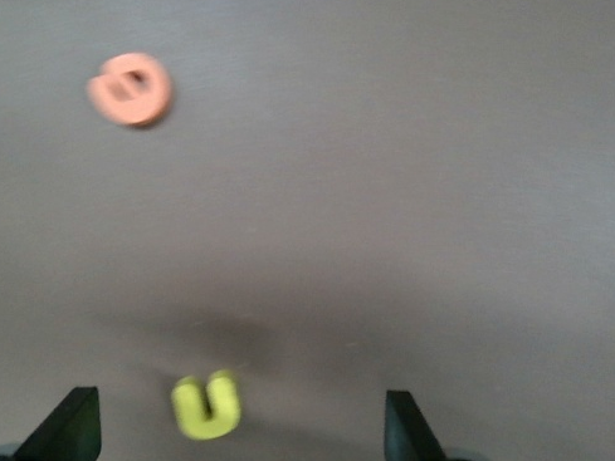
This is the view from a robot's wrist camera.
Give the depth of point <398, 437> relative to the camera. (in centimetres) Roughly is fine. 13 centimetres.
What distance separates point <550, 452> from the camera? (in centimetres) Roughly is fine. 21 centimetres.
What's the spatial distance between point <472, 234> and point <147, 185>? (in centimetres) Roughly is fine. 13 centimetres.
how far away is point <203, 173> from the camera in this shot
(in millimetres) 190 millimetres.
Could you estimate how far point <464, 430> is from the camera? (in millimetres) 209 millimetres.
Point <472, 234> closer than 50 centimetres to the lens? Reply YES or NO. YES.
